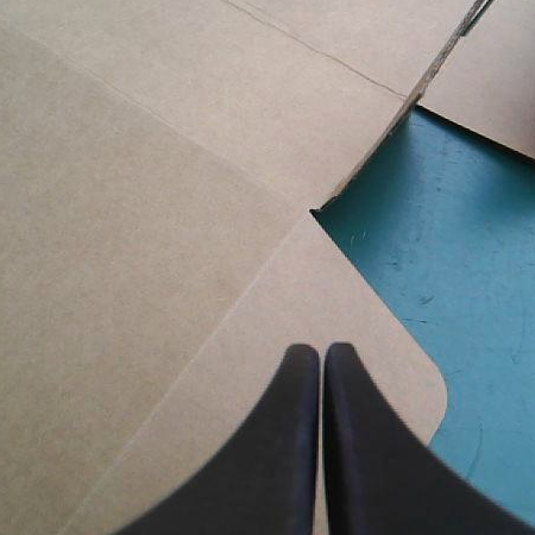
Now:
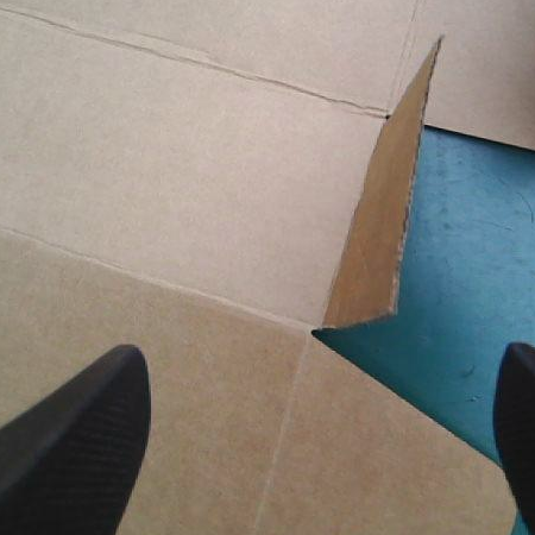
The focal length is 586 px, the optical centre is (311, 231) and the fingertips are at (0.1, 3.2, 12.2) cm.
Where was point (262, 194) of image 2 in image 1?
[301, 116]
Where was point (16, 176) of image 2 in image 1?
[108, 42]
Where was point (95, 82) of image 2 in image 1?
[198, 15]
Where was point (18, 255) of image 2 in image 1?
[83, 87]
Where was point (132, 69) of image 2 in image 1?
[230, 18]
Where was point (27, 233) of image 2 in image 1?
[100, 77]
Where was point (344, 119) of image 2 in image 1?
[380, 95]
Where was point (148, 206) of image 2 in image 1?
[207, 94]
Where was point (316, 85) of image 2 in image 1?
[366, 70]
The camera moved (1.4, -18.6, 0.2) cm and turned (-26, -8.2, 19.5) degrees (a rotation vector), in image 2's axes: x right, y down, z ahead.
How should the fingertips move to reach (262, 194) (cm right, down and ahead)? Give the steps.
Match in image 1: (301, 116)
Lens distortion: small
Corrected for the turn = (301, 116) rotated by (26, 8.2, -19.5) degrees = (293, -210)
Parallax in y = -210 - 194 = -404 px
Pixels from centre = -210 - 231 = -441 px
Depth = (focal length * move down - pixels from centre * move ahead) / parallax = (586 * (-18.6) - (-441) * 0.2) / (-404) = (-10899.6 - (-88.2)) / (-404) = -10811.4 / (-404) = 26.8 cm
Right of the camera = (x - centre x) * depth / focal length = (262 - 311) * 26.8 / 586 = -2.2 cm
Down from the camera = (y - centre y) * depth / focal length = (194 - 231) * 26.8 / 586 = -1.7 cm
Offset = (right, down, depth) - fingertips = (-2.2, -1.7, 26.8) - (0.1, 3.2, 12.2) = (-2.3, -4.9, 14.6) cm
Between the fingers? no
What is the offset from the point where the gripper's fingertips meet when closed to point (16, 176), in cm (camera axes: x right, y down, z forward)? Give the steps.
Match in image 1: (108, 42)
Lens distortion: small
Corrected for the turn = (108, 42) rotated by (26, 8.2, -19.5) degrees = (45, -208)
Parallax in y = -208 - 176 = -384 px
Pixels from centre = -208 - 231 = -439 px
Depth = (focal length * move down - pixels from centre * move ahead) / parallax = (586 * (-18.6) - (-439) * 0.2) / (-384) = (-10899.6 - (-87.8)) / (-384) = -10811.8 / (-384) = 28.2 cm
Right of the camera ≈ -14.0 cm
Down from the camera ≈ -2.6 cm
Offset = (right, down, depth) - fingertips = (-14.0, -2.6, 28.2) - (0.1, 3.2, 12.2) = (-14.1, -5.8, 16.0) cm
Between the fingers? no
